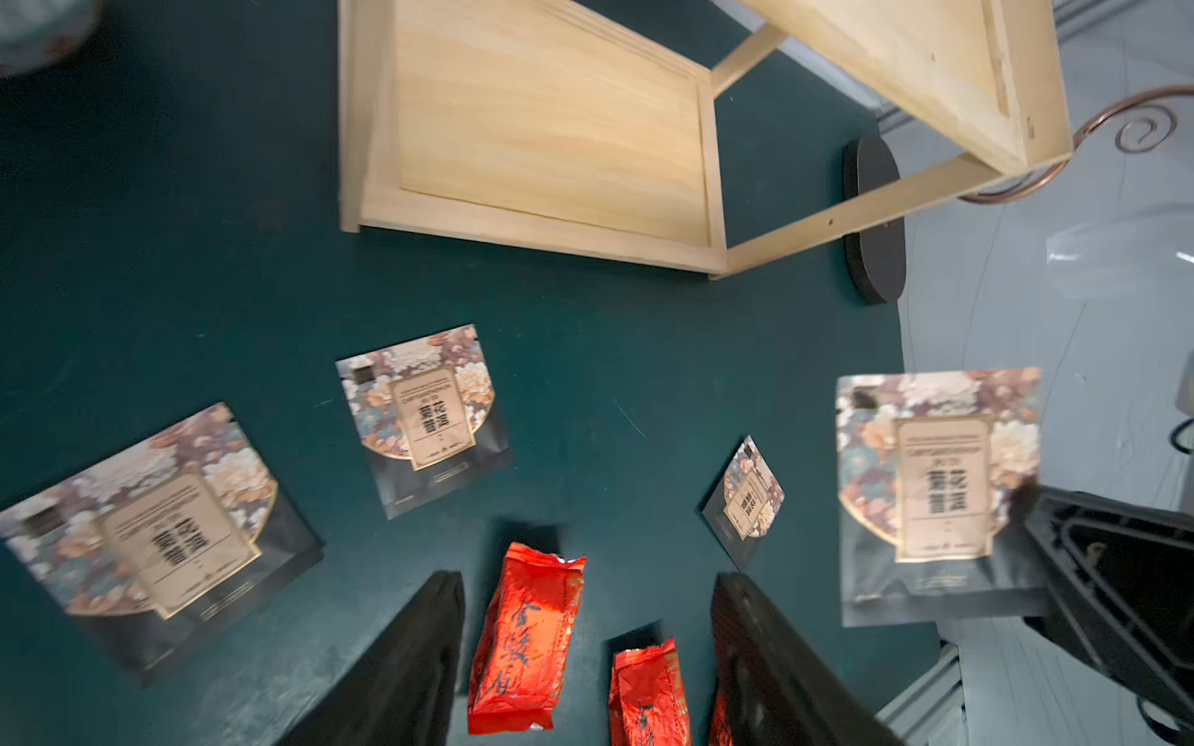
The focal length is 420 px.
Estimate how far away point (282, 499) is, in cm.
21.0
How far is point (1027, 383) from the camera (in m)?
0.155
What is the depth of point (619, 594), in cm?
30.5
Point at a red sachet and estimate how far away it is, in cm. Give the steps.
Location: (648, 705)
Endpoints: (609, 699), (684, 692)
Size in pixels = √((684 - 609)² + (699 - 692)²) = 75 px
Actual size ≈ 5.5 cm
Distance from the camera = focal length × actual size / size in pixels = 420 × 5.5 / 75 = 30.8 cm
